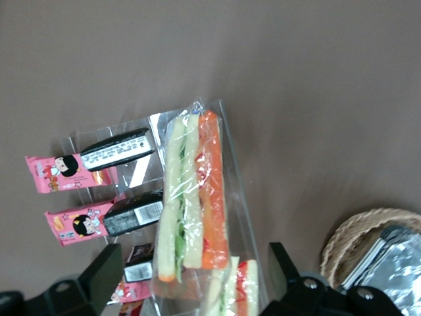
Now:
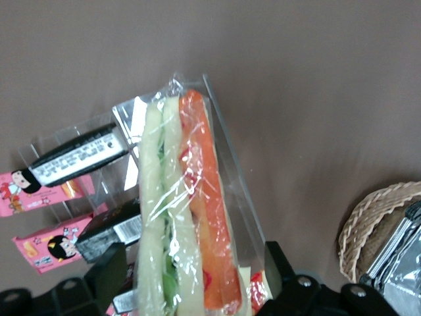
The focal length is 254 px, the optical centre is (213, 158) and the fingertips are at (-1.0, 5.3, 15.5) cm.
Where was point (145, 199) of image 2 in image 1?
[168, 185]
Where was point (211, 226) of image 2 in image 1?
[212, 209]
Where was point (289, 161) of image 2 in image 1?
[285, 178]
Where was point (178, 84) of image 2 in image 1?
[200, 105]
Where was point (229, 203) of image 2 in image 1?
[229, 206]
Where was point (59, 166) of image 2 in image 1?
[101, 156]
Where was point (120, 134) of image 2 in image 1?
[151, 137]
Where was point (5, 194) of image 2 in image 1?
[47, 174]
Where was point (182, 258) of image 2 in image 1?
[190, 227]
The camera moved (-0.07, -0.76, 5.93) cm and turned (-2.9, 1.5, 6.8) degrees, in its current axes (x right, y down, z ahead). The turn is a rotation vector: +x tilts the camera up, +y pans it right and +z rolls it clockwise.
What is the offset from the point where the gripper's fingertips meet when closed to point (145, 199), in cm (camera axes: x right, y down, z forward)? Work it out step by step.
In image 1: (168, 185)
Lens distortion: small
With the camera's turn undone = (168, 185) rotated by (2.9, -1.5, -6.8) degrees = (164, 178)
Shift in y = 178 - 199 = -21 px
Pixels from centre = 178 - 158 = 20 px
Depth = (focal length * move down - pixels from centre * move ahead) / shift = (254 * (-0.76) - 20 * 5.93) / (-21) = (-193.04 - 118.6) / (-21) = -311.64 / (-21) = 14.8 cm
Right of the camera = (x - centre x) * depth / focal length = (145 - 213) * 14.8 / 254 = -4.0 cm
Down from the camera = (y - centre y) * depth / focal length = (199 - 158) * 14.8 / 254 = 2.4 cm
From the fingertips = (right, down, depth) - fingertips = (-4.0, 2.4, 14.8) - (-1.0, 5.3, 15.5) = (-3.0, -2.9, -0.7) cm
Between the fingers? no
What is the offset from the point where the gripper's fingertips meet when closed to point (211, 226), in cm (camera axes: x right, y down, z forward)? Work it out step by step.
In image 1: (212, 209)
Lens distortion: small
With the camera's turn undone = (212, 209) rotated by (2.9, -1.5, -6.8) degrees = (211, 196)
Shift in y = 196 - 226 = -30 px
Pixels from centre = 196 - 158 = 38 px
Depth = (focal length * move down - pixels from centre * move ahead) / shift = (254 * (-0.76) - 38 * 5.93) / (-30) = (-193.04 - 225.34) / (-30) = -418.38 / (-30) = 13.9 cm
Right of the camera = (x - centre x) * depth / focal length = (211 - 213) * 13.9 / 254 = -0.1 cm
Down from the camera = (y - centre y) * depth / focal length = (226 - 158) * 13.9 / 254 = 3.7 cm
From the fingertips = (right, down, depth) - fingertips = (-0.1, 3.7, 13.9) - (-1.0, 5.3, 15.5) = (0.9, -1.6, -1.6) cm
Between the fingers? maybe
